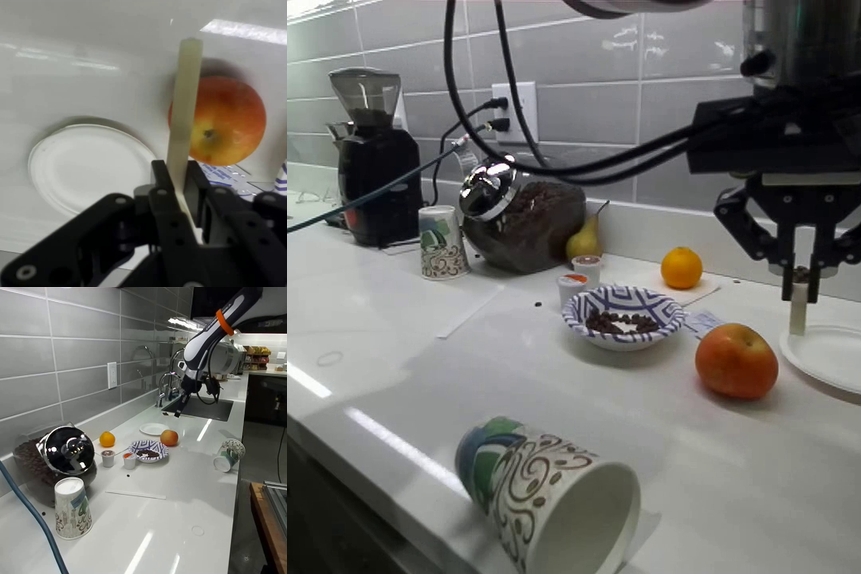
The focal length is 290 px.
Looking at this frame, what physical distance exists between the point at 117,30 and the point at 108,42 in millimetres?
12

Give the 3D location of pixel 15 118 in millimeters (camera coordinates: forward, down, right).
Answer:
(292, -26, -131)

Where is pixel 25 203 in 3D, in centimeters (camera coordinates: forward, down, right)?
(37.2, 7.9, -15.5)

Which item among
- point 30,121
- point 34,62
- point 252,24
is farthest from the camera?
point 30,121

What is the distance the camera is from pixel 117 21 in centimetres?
23.4

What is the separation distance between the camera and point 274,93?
27.0 centimetres

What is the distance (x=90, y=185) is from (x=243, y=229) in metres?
0.264

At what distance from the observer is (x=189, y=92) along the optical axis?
154 mm

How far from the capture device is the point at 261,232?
9.6 centimetres

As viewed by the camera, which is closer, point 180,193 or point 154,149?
point 180,193

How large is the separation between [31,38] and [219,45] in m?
0.158

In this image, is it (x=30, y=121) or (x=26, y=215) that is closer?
(x=30, y=121)

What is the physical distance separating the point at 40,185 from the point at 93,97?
0.439ft

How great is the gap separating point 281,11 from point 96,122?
0.596ft

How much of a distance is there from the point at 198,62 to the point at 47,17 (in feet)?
0.485

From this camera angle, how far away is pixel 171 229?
9.5cm

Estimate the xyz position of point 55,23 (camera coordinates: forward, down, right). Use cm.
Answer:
(23.6, -9.8, -7.2)

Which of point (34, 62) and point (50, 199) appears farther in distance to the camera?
point (50, 199)

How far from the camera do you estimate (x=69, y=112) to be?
0.286 metres

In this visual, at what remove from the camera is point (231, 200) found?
124 millimetres

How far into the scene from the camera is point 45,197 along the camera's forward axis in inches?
13.64

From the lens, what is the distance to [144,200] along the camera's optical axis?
0.426 ft

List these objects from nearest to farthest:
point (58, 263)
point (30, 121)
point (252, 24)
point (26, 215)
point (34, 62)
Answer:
point (58, 263)
point (252, 24)
point (34, 62)
point (30, 121)
point (26, 215)
